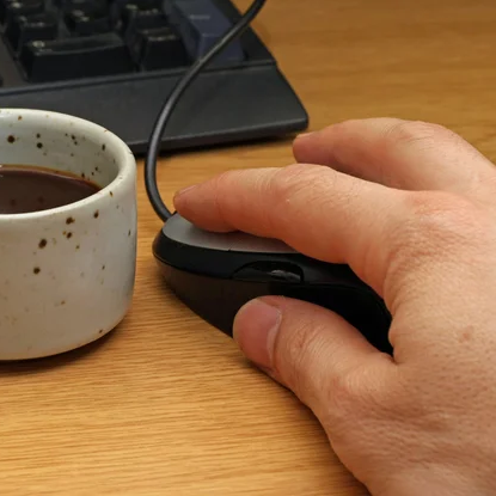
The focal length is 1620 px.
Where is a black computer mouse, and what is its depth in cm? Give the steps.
Pixel: (261, 274)
Edge pixels: (153, 250), (390, 314)
Size in the image = sqrt((390 - 153)^2 + (314 - 250)^2) = 245 px
Physical size ≈ 7.8 cm
Depth = focal length * physical size / size in the image = 1620 * 7.8 / 245 = 51.6 cm
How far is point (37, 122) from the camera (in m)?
0.535
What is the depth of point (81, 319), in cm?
50.1
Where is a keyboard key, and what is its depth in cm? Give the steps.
Pixel: (75, 57)
Edge pixels: (20, 62), (129, 54)
Size in the image = sqrt((129 - 20)^2 + (62 - 54)^2) = 109 px
Physical size ≈ 4.4 cm
Depth = focal length * physical size / size in the image = 1620 * 4.4 / 109 = 65.4 cm
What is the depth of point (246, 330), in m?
0.507
